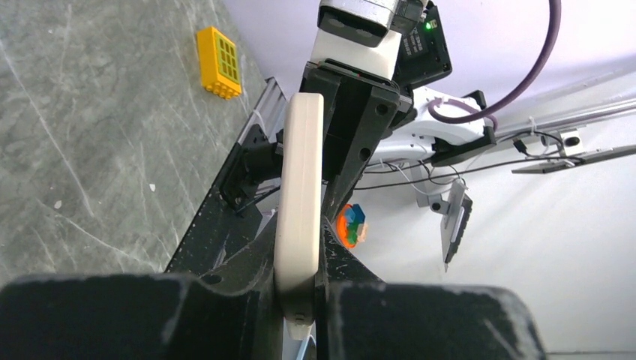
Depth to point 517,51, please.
about 70.9 cm
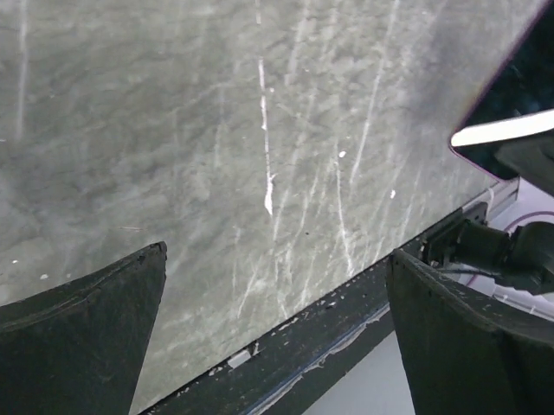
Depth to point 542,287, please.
about 44.0 cm
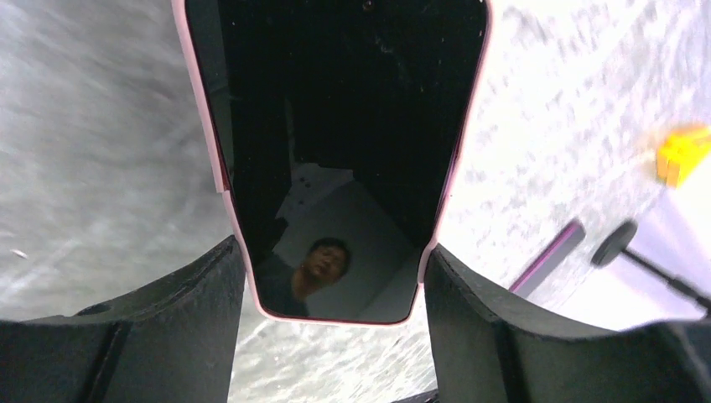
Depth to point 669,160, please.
about 53.5 cm
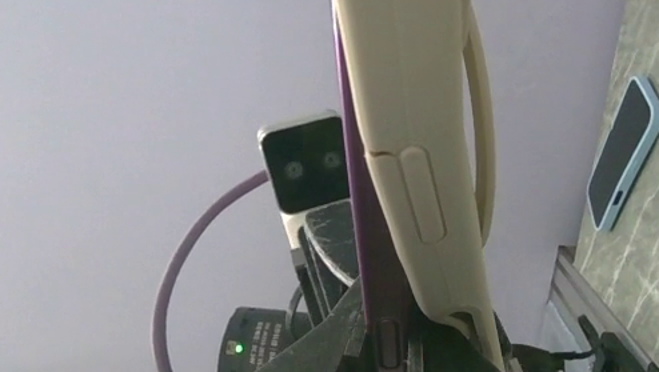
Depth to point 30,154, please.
about 75.0 cm
